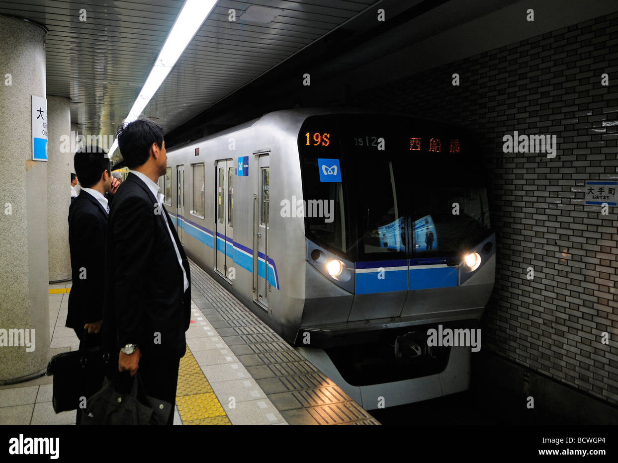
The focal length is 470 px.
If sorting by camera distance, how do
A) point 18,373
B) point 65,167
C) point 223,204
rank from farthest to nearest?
1. point 65,167
2. point 223,204
3. point 18,373

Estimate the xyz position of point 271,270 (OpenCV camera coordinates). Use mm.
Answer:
(-368, 391, 4686)

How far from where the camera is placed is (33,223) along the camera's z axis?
13.2ft

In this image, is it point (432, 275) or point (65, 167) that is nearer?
point (432, 275)

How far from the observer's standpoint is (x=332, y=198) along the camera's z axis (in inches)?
165

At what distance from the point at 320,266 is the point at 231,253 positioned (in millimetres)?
2591

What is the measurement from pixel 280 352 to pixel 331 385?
0.73 meters

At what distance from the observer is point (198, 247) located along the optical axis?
8765 millimetres

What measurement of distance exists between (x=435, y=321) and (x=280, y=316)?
1523 mm

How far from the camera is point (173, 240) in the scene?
2.26 meters

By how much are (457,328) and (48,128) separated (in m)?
7.48

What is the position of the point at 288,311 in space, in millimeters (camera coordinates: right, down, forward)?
(-186, 732, 4322)

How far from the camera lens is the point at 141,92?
8150 millimetres

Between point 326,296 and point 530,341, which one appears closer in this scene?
point 326,296

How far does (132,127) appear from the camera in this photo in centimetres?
226

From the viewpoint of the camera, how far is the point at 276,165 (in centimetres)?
446

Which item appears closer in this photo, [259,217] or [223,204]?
[259,217]

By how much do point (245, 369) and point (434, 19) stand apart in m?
4.46

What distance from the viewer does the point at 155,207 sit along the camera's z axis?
217 cm

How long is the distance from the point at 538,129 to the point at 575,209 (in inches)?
36.0

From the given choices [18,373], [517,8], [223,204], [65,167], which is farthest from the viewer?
[65,167]

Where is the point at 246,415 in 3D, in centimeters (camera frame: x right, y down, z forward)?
(-43, 126, 323)

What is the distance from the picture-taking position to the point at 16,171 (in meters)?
3.91
